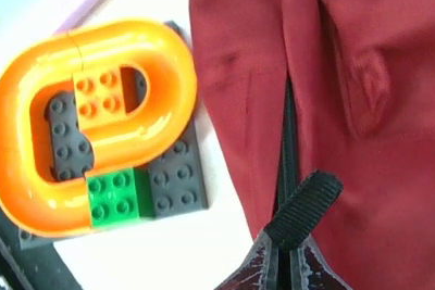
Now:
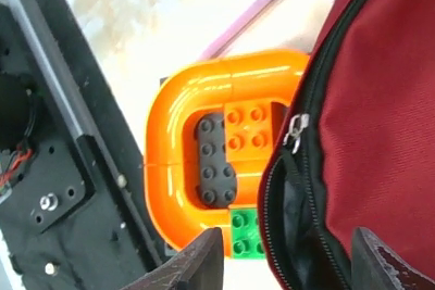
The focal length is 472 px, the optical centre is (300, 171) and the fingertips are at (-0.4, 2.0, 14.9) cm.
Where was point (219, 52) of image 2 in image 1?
[67, 32]
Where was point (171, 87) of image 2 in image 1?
[16, 67]
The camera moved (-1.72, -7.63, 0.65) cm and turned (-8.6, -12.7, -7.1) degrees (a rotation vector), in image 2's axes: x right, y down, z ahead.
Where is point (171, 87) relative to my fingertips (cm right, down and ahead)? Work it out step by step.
Match in image 1: (16, 67)
Lens distortion: small
Corrected for the turn = (16, 67) rotated by (8.6, 12.7, 7.1) degrees = (152, -23)
Disparity in y = -23 - 87 = -110 px
Pixels from centre = -23 - 171 = -194 px
Depth = (focal length * move down - pixels from centre * move ahead) / disparity = (472 * (-7.63) - (-194) * 0.65) / (-110) = (-3601.36 - (-126.1)) / (-110) = -3475.26 / (-110) = 31.6 cm
Right of the camera = (x - centre x) * depth / focal length = (171 - 300) * 31.6 / 472 = -8.6 cm
Down from the camera = (y - centre y) * depth / focal length = (87 - 171) * 31.6 / 472 = -5.6 cm
From the fingertips = (right, down, depth) - fingertips = (-8.6, -5.6, 31.6) - (-0.4, 2.0, 14.9) = (-8.2, -7.6, 16.7) cm
Is that point where the fingertips would close? no
